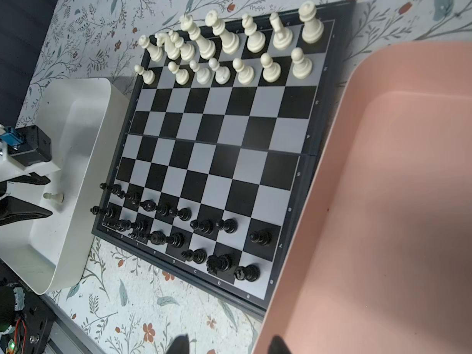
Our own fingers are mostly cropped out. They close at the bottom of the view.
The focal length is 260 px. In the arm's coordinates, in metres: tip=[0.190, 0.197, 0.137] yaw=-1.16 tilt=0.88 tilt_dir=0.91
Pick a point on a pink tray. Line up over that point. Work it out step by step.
Pink tray: at (440, 310)
Spot straight below the gripper: (307, 313)
Offset right in the picture ≈ 0.083 m
Offset up in the picture ≈ 0.004 m
Picture right, in the arm's axes = (cos(yaw), sin(yaw)) = (cos(-1.16), sin(-1.16)) = (0.399, -0.917)
Picture up, in the arm's axes = (-sin(yaw), cos(yaw)) = (0.917, 0.399)
Move = offset right × picture right + offset up × picture up = 0.083 × (0.399, -0.917) + 0.004 × (0.917, 0.399) = (0.037, -0.075) m
New position = tip + move = (0.190, 0.197) + (0.037, -0.075) = (0.227, 0.122) m
Length of the move = √(0.037² + (-0.075)²) = 0.084 m
Already lined up (within 0.02 m)? 0.084 ≥ 0.02, so no
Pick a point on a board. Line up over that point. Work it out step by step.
Board: at (220, 147)
Spot straight below the gripper: (307, 313)
Offset right in the picture ≈ -0.065 m
Offset up in the picture ≈ 0.137 m
Picture right, in the arm's axes = (cos(yaw), sin(yaw)) = (cos(-1.16), sin(-1.16)) = (0.399, -0.917)
Picture up, in the arm's axes = (-sin(yaw), cos(yaw)) = (0.917, 0.399)
Move = offset right × picture right + offset up × picture up = -0.065 × (0.399, -0.917) + 0.137 × (0.917, 0.399) = (0.100, 0.114) m
New position = tip + move = (0.190, 0.197) + (0.100, 0.114) = (0.290, 0.311) m
Length of the move = √(0.100² + 0.114²) = 0.152 m
Already lined up (within 0.02 m)? 0.152 ≥ 0.02, so no
